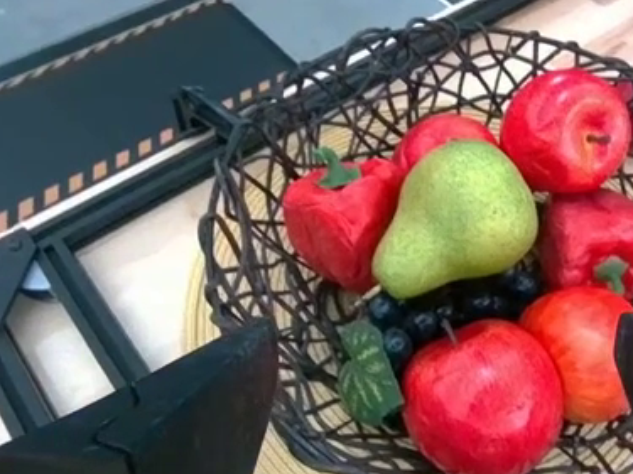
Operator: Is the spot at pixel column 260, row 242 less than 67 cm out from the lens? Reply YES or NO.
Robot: YES
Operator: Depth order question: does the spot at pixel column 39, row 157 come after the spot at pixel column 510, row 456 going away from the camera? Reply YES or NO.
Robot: YES
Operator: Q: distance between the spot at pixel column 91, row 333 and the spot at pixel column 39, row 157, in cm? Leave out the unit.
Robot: 137.0
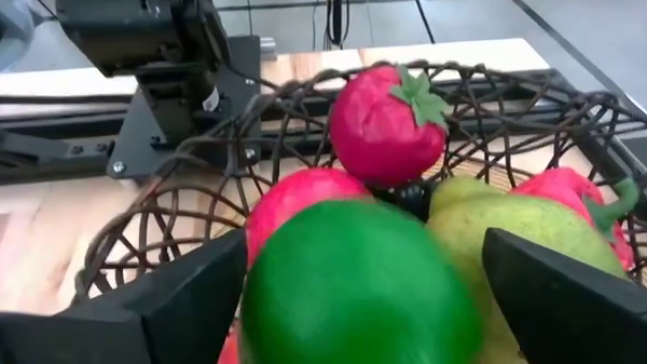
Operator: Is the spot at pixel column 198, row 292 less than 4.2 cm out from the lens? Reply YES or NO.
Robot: NO
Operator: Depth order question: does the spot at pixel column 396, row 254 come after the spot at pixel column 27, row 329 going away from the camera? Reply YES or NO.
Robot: YES
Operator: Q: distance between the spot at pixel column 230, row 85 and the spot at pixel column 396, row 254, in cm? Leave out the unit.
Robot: 30.1
